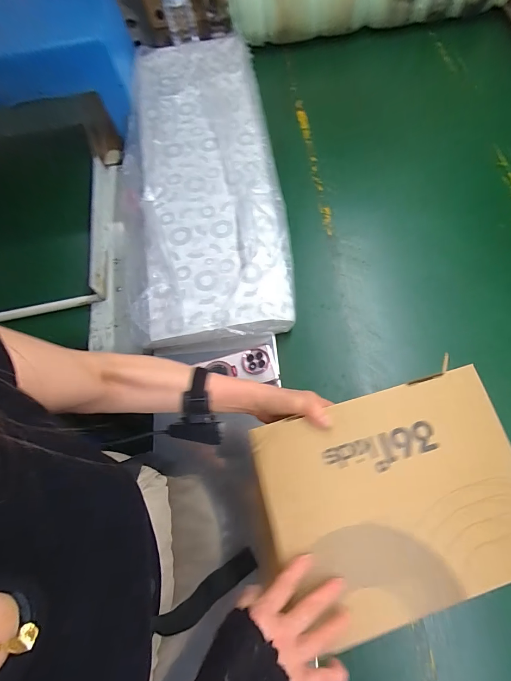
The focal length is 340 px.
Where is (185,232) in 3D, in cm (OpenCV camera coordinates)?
(-14.3, -22.3, 75.5)

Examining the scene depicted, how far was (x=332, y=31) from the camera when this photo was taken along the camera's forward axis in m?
1.094

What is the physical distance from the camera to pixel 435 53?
971 millimetres

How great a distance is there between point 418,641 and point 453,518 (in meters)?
0.270

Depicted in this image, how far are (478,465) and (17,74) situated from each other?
4.161 ft

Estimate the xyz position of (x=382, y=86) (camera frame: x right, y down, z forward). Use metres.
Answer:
(0.364, -0.712, 0.985)

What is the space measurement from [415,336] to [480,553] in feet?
1.292

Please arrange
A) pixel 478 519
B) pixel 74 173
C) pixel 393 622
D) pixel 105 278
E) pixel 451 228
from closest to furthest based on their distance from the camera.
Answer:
pixel 393 622
pixel 478 519
pixel 451 228
pixel 105 278
pixel 74 173

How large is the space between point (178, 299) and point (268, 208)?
0.281m

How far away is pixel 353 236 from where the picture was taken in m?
0.771

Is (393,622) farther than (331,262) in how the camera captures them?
No

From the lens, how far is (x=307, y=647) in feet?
0.921

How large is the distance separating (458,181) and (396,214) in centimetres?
18.4

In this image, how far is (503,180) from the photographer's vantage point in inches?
30.67

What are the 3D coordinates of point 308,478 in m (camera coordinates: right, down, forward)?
(0.063, 0.163, 0.377)

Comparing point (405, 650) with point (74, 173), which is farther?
point (74, 173)

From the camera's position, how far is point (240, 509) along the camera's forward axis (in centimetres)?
81.3

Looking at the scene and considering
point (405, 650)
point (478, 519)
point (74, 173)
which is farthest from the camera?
point (74, 173)

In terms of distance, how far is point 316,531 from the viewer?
13.77 inches

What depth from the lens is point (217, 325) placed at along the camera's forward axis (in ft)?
2.119

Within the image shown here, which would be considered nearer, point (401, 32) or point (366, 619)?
point (366, 619)

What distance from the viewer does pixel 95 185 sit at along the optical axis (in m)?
1.055

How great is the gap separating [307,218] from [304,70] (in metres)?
0.554
